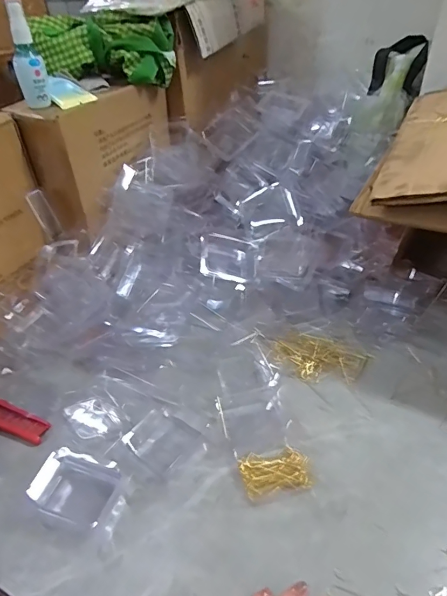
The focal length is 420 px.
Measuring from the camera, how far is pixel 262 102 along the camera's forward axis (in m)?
0.759

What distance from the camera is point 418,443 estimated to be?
459mm

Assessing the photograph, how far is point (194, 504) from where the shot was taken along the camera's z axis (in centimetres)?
40.8

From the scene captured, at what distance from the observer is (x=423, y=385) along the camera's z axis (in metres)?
0.529

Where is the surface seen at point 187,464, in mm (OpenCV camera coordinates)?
(-39, 179, 439)

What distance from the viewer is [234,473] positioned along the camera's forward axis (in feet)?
1.429

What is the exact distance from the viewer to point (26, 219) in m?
0.621

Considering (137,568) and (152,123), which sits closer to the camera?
(137,568)

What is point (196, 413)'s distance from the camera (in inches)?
19.62

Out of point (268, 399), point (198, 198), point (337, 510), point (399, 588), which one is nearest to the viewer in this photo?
point (399, 588)

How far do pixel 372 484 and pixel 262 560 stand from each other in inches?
5.37

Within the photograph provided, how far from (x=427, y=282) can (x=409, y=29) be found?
1.838ft

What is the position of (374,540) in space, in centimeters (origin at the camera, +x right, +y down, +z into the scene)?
(13.9, 22.4, 38.0)

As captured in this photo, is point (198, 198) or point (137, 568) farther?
point (198, 198)

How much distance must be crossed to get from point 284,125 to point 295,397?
521 mm

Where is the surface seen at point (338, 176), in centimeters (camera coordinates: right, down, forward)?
(20.5, -21.7, 77.0)

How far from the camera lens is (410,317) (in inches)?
23.84

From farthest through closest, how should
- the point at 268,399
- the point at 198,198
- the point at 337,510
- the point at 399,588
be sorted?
the point at 198,198 > the point at 268,399 > the point at 337,510 > the point at 399,588

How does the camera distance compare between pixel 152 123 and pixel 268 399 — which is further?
pixel 152 123

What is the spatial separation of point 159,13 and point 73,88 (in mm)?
177

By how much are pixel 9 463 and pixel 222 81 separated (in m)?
0.782

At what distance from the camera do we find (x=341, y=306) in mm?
627

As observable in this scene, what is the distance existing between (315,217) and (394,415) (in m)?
0.376
